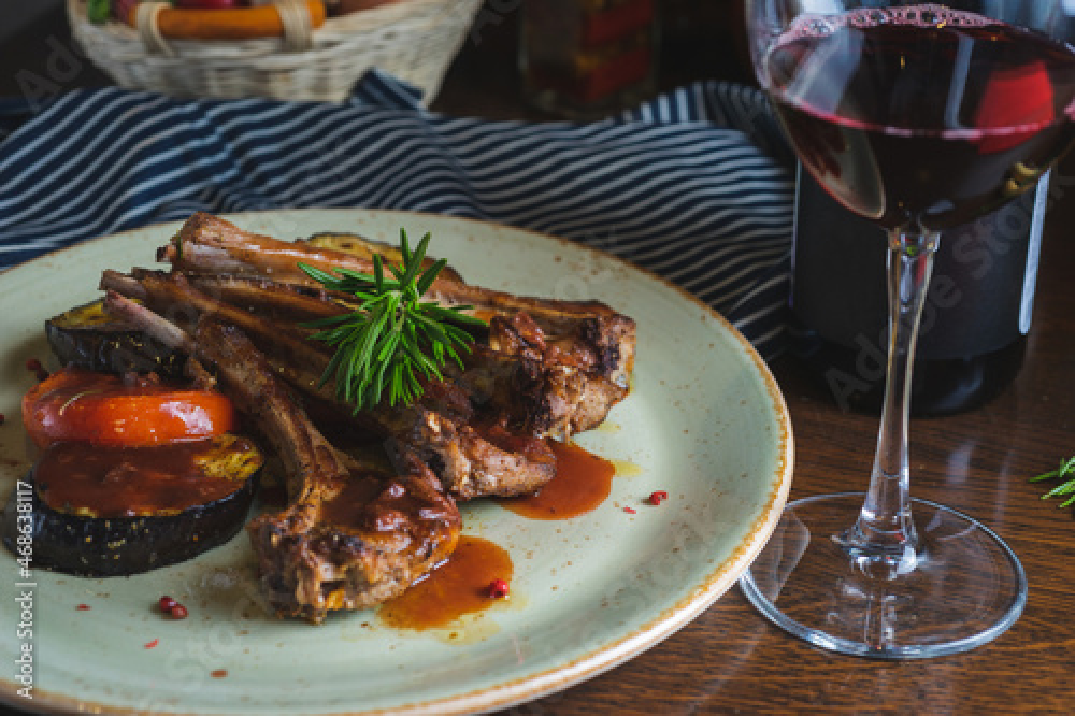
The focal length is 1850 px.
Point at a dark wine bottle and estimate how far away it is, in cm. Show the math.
Pixel: (949, 314)
Edges: (792, 304), (1033, 302)
Apparent size = sqrt((1033 - 792)**2 + (304 - 302)**2) = 241 px
True size ~ 7.1 cm
Distance = focal length * true size / apparent size = 1850 * 7.1 / 241 = 54.5 cm
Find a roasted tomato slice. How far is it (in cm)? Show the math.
Pixel: (121, 411)
Edges: (22, 407), (235, 418)
Apparent size = sqrt((235 - 22)**2 + (418 - 407)**2) = 213 px
True size ~ 5.7 cm
Distance = focal length * true size / apparent size = 1850 * 5.7 / 213 = 49.5 cm
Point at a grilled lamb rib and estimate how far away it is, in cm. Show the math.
Pixel: (424, 439)
Edges: (106, 302), (553, 461)
Apparent size = sqrt((553 - 106)**2 + (461 - 302)**2) = 474 px
True size ~ 12.9 cm
Distance = focal length * true size / apparent size = 1850 * 12.9 / 474 = 50.3 cm
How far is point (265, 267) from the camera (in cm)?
54.0
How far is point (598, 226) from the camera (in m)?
0.67
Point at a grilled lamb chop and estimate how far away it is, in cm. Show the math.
Pixel: (450, 291)
Edges: (175, 239), (631, 338)
Apparent size = sqrt((631 - 175)**2 + (338 - 239)**2) = 467 px
True size ~ 13.6 cm
Distance = focal length * true size / apparent size = 1850 * 13.6 / 467 = 53.9 cm
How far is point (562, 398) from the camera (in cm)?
50.1
